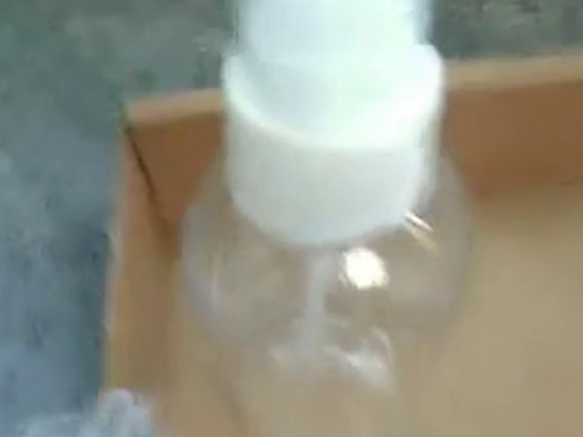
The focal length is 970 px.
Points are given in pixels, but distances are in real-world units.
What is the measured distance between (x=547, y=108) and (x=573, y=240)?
3.4cm

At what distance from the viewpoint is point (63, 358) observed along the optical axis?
0.22 m

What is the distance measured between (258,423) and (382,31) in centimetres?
12.5

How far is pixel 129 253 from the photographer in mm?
199

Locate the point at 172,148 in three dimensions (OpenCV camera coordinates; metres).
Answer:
(-0.026, -0.015, 0.208)

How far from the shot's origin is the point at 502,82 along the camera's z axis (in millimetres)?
189

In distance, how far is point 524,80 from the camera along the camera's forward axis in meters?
0.19

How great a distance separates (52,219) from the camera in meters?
0.23

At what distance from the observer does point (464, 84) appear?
0.19 meters

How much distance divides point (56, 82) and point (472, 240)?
0.11m

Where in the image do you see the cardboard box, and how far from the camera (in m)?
[543,80], 0.189 m

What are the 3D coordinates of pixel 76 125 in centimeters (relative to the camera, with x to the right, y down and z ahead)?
(-5.5, -2.4, 24.6)

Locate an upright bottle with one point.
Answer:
[331,266]

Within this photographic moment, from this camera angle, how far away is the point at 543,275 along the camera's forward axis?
213 mm

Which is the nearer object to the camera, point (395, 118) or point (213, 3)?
point (395, 118)

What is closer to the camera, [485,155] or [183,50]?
[485,155]

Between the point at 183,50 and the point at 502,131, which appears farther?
the point at 183,50

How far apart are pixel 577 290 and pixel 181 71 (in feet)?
0.36

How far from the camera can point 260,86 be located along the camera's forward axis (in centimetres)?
10.1
